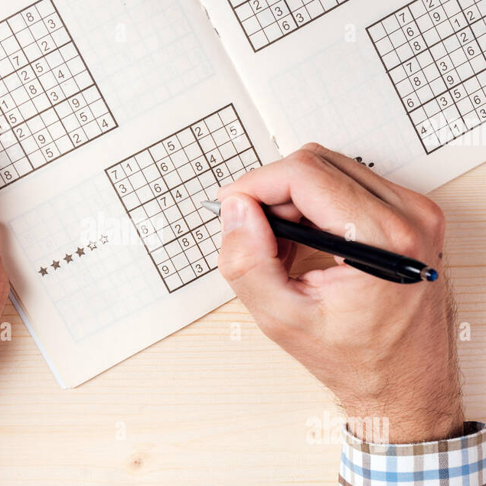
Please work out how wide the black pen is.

1.0 cm

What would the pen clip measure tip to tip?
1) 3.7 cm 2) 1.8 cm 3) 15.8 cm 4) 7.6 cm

1

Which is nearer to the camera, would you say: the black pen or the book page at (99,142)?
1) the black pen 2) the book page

1

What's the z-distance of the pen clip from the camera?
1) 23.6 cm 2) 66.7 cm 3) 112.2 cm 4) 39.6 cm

4

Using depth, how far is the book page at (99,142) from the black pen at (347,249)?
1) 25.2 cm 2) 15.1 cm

2

